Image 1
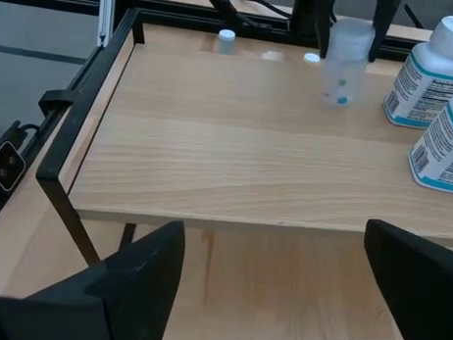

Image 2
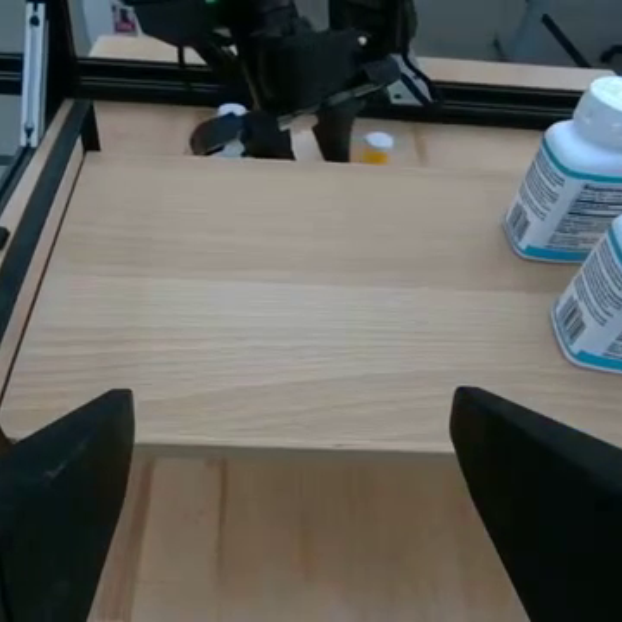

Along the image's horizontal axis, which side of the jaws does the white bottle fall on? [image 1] Right
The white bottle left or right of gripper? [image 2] Right
